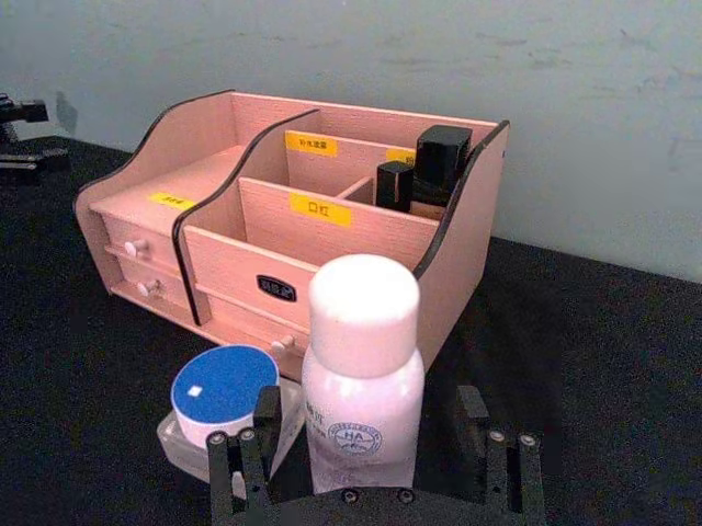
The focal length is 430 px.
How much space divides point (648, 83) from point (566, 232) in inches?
5.64

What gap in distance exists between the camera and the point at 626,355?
0.30 m

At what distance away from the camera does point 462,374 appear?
29.0 cm

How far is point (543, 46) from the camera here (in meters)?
0.36

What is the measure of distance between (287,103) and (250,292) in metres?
0.21

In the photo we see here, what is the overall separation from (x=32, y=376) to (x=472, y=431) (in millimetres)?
304

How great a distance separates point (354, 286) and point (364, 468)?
0.226ft

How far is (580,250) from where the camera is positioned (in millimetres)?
426

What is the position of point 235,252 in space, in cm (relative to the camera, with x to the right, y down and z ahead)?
(-7.1, -0.7, 27.0)

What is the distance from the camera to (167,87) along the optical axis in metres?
0.60

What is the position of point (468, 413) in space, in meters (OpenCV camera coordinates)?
(0.041, 0.051, 0.145)

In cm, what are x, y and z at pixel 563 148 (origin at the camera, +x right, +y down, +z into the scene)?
(19.5, -10.4, 38.9)

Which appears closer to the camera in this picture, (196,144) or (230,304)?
(230,304)

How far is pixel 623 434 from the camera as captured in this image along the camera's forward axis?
0.812 ft

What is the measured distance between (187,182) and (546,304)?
318 mm

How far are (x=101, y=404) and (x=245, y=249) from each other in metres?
0.14

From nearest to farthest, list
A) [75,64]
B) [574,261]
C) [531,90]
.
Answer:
[531,90]
[574,261]
[75,64]

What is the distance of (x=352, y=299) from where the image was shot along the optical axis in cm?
12.5

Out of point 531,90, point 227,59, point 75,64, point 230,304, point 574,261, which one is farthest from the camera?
point 75,64

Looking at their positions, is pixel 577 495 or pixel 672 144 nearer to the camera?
pixel 577 495

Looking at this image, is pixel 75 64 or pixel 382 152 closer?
pixel 382 152

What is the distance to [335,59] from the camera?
18.03 inches

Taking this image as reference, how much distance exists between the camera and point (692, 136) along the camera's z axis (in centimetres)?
33.9
